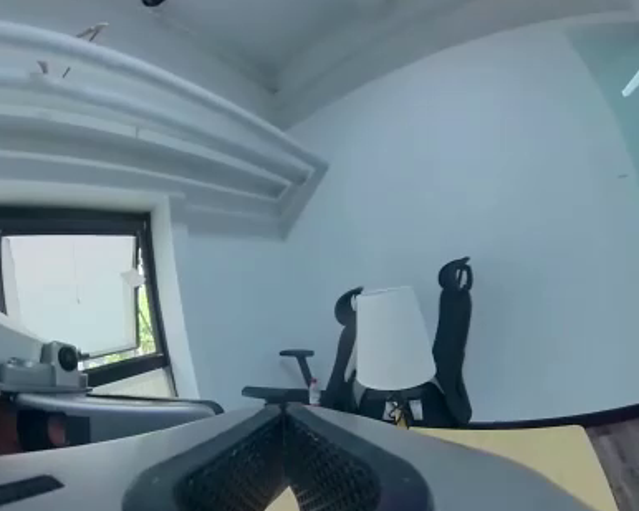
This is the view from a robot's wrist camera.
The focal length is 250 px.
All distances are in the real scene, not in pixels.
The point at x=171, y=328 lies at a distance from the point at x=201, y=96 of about 1.17m.
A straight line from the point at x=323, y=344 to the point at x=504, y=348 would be 1.21m long.
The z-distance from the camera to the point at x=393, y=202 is 1.60m.
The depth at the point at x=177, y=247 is 1.20m.
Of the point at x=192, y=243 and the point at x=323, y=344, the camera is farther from the point at x=323, y=344.
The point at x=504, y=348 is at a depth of 1.22m.
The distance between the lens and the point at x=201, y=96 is 0.91m.
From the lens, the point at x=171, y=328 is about 1.19m away.
